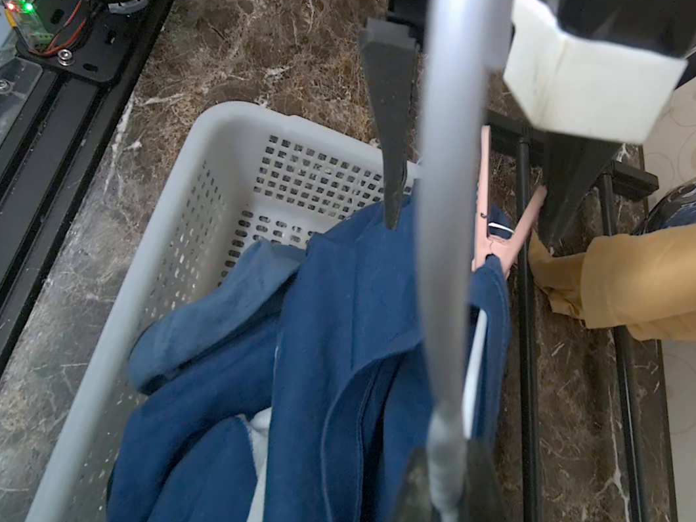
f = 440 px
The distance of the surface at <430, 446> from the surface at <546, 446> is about 50.4 cm.
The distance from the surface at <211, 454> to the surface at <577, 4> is 29.9 cm.
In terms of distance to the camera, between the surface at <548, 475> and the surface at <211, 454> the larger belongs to the surface at <548, 475>.
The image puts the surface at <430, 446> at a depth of 7.2 cm.
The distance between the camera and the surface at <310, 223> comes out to 46.3 cm.
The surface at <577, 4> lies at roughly 6.9 cm from the camera.
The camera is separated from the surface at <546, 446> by 49.3 cm.
